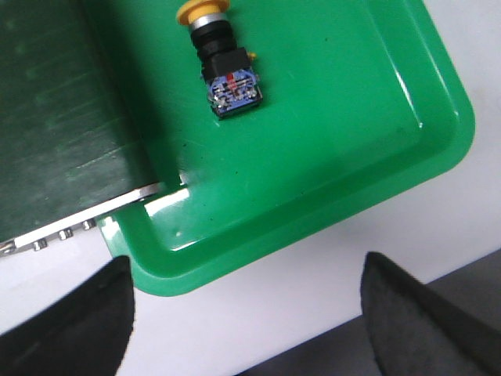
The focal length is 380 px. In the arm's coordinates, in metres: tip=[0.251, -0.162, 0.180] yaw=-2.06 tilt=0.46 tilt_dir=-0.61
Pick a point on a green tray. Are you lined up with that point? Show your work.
Green tray: pixel (364, 117)
Going straight down, the gripper lands at: (243, 247)
Offset right in the image ≈ 0.093 m
Offset up in the image ≈ 0.093 m
Image right, in the arm's axes = (cos(yaw), sin(yaw)) = (cos(-2.06), sin(-2.06)) = (-0.470, -0.883)
Image up, in the arm's axes = (-sin(yaw), cos(yaw)) = (0.883, -0.470)
Move = offset right × image right + offset up × image up = 0.093 × (-0.470, -0.883) + 0.093 × (0.883, -0.470) = (0.038, -0.126) m
Target = tip + move = (0.251, -0.162) + (0.038, -0.126) = (0.289, -0.288) m
Distance to move = √(0.038² + (-0.126)²) = 0.132 m
Lined up (within 0.02 m)? 0.132 ≥ 0.02, so no
